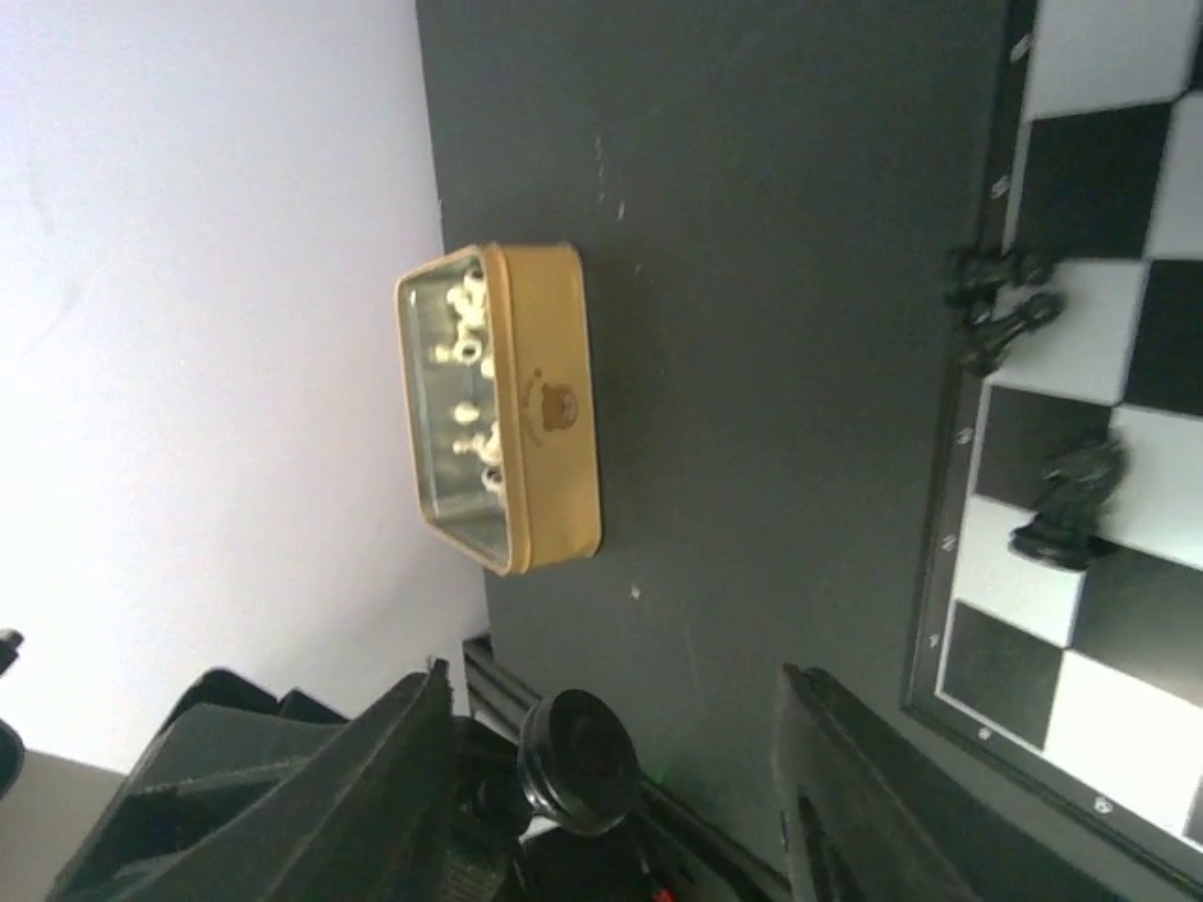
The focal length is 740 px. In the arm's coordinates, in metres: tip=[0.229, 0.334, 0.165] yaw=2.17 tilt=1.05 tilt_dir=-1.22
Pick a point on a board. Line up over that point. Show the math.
Board: pixel (1066, 675)
Spot straight below the gripper: (1157, 525)
Error right in the image ≈ -0.013 m
Error up in the image ≈ -0.044 m
Image right, in the arm's axes = (cos(yaw), sin(yaw)) = (cos(2.17), sin(2.17)) = (-0.564, 0.826)
Image up, in the arm's axes = (-sin(yaw), cos(yaw)) = (-0.826, -0.564)
Move = error right × image right + error up × image up = -0.013 × (-0.564, 0.826) + (-0.044) × (-0.826, -0.564) = (0.044, 0.014) m
New position = tip + move = (0.229, 0.334) + (0.044, 0.014) = (0.273, 0.348) m
Distance to move = √(0.044² + 0.014²) = 0.046 m
Lined up before the move (within 0.02 m)? 0.046 ≥ 0.02, so no
